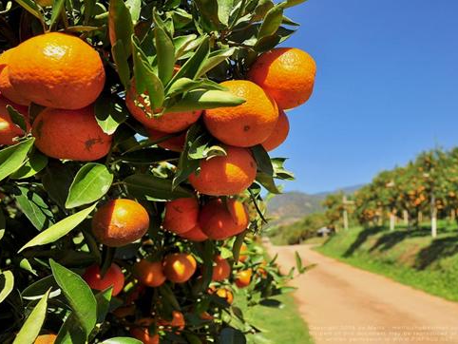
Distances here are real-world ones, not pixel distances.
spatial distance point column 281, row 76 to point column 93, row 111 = 15.9 cm
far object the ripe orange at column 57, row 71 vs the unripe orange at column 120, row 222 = the unripe orange
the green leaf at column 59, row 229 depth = 48.4 cm
